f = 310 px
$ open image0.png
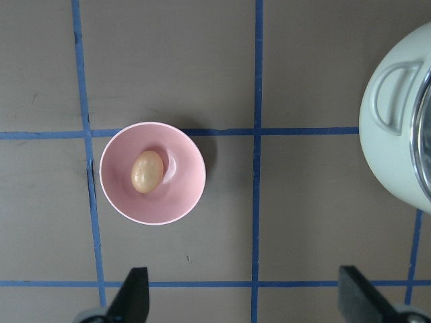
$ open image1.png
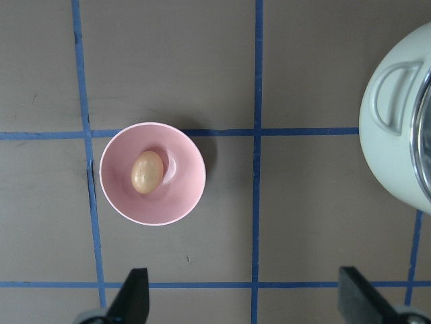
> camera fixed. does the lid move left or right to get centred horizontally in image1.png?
Left.
